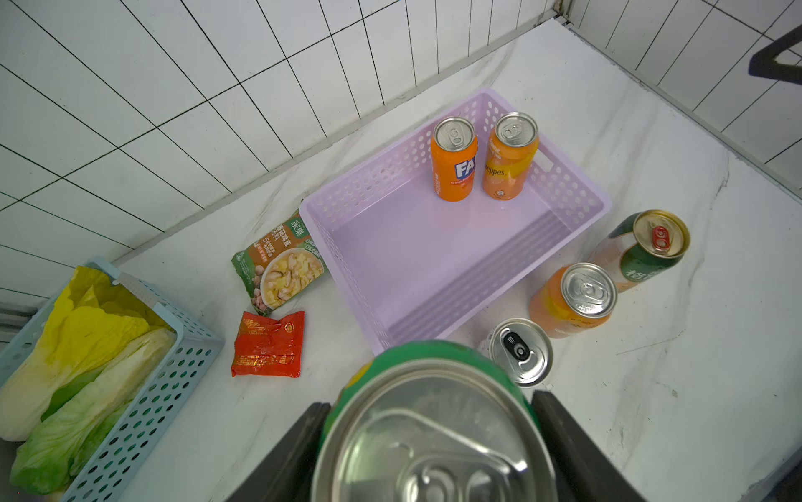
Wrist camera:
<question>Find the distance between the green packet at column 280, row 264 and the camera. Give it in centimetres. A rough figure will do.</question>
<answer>around 43 cm</answer>
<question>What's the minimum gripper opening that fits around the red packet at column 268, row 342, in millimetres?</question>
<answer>around 93 mm</answer>
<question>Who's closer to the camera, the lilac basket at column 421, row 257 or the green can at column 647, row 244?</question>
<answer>the green can</answer>
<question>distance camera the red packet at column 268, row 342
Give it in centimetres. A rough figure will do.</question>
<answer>around 39 cm</answer>
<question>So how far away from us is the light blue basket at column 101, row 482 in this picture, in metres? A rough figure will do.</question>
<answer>around 0.33 m</answer>
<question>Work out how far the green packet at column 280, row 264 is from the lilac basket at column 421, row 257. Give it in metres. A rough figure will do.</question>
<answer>around 0.22 m</answer>
